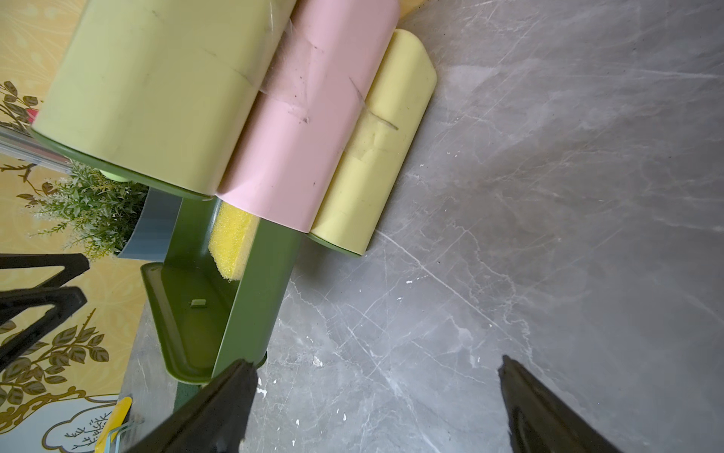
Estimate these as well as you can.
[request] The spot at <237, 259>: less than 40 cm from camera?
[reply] Yes.
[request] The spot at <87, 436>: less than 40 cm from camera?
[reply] No.
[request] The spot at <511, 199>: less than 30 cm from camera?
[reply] Yes.
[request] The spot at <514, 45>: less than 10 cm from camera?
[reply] No.
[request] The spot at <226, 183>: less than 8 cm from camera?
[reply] No.
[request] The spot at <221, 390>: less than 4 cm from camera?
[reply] No.
